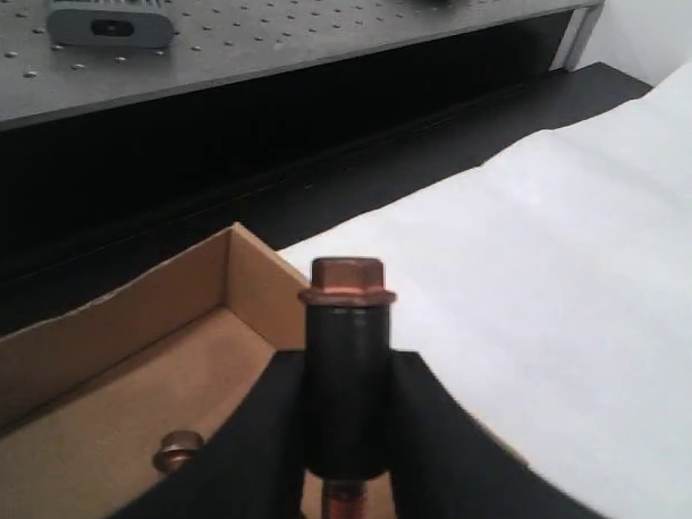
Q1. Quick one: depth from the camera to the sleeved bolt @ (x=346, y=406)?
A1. approx. 10.4 cm

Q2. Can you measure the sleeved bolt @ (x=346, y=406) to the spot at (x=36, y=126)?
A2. approx. 23.8 cm

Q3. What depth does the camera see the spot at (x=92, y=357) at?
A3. approx. 21.4 cm

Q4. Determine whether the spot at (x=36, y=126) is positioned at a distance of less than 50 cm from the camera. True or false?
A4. true

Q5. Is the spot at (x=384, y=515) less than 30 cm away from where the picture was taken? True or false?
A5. true

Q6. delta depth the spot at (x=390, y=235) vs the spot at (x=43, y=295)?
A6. approx. 7.0 cm

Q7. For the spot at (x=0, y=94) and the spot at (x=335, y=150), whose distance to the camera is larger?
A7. the spot at (x=335, y=150)

